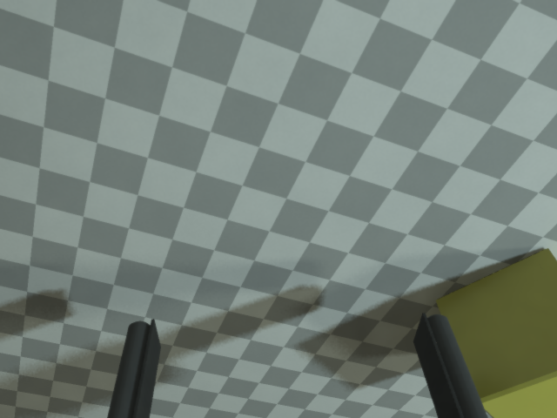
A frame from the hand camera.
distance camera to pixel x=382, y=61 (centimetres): 12.0
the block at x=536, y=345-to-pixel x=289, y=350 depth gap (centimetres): 5.1
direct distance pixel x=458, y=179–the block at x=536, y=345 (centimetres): 5.5
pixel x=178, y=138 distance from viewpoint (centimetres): 13.1
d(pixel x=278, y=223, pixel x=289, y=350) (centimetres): 7.0
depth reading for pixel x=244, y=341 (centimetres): 19.2
